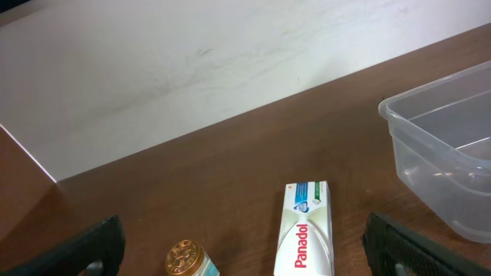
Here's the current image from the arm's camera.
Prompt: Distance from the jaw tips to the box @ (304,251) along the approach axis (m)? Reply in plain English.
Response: The approach-axis offset between the TCP and the box @ (304,251) is 0.09 m.

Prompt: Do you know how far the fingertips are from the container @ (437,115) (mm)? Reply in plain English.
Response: The distance separating the container @ (437,115) from the fingertips is 293 mm.

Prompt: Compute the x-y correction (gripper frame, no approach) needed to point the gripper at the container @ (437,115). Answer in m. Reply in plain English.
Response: The alignment correction needed for the container @ (437,115) in the end effector's frame is 0.22 m right and 0.03 m down.

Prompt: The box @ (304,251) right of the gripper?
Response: yes

